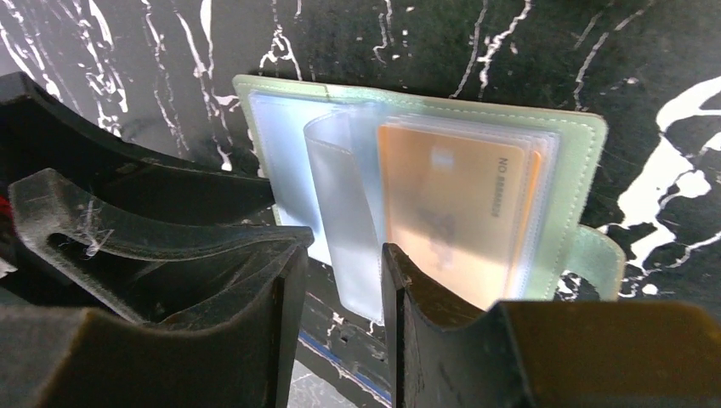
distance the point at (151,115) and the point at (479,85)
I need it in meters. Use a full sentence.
A string stretched from the point at (151,115) to the point at (479,85) would measure 0.228 metres.
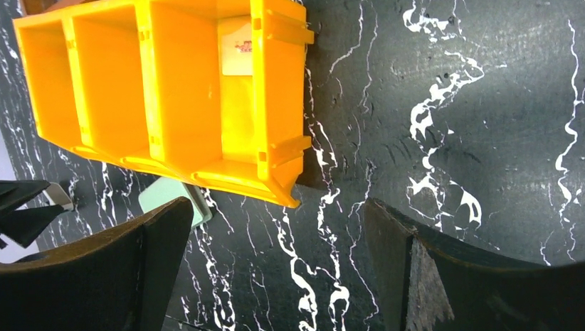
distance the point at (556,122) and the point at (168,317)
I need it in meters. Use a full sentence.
A string stretched from the point at (556,122) to the point at (168,317) would measure 0.537 metres.
